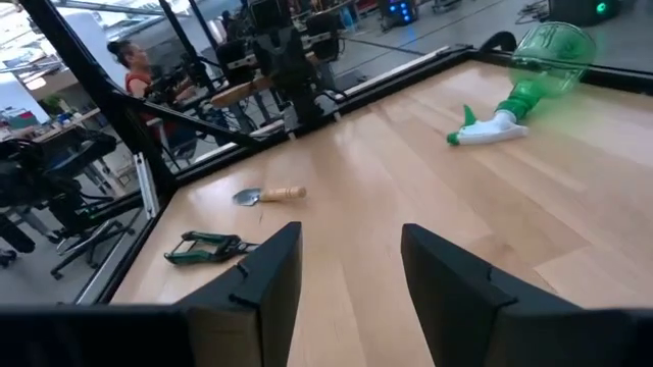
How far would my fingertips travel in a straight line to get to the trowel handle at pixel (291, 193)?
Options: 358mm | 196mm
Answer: 358mm
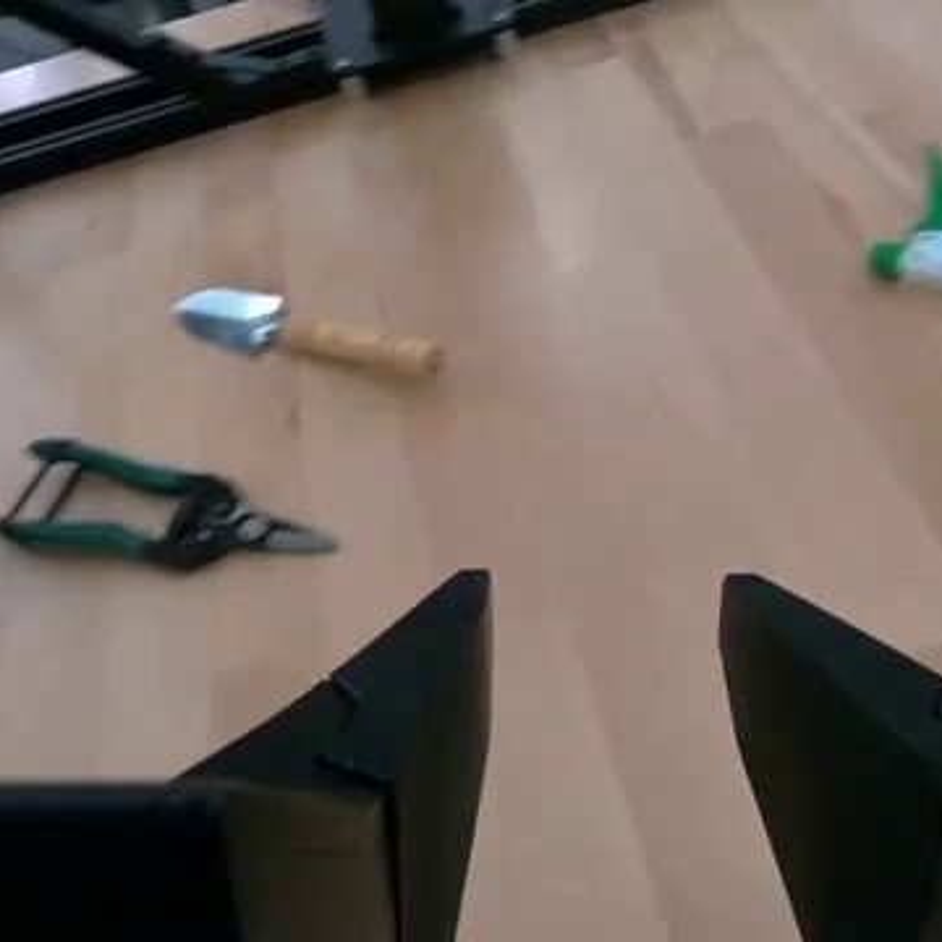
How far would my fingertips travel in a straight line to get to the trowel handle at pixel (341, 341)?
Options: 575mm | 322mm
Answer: 322mm
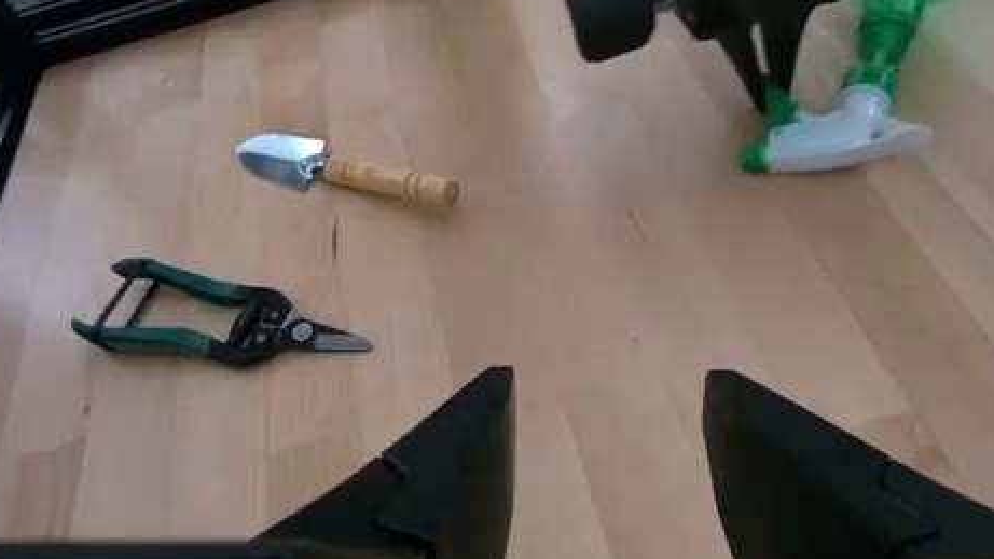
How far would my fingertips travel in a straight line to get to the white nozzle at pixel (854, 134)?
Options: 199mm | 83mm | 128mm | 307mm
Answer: 307mm
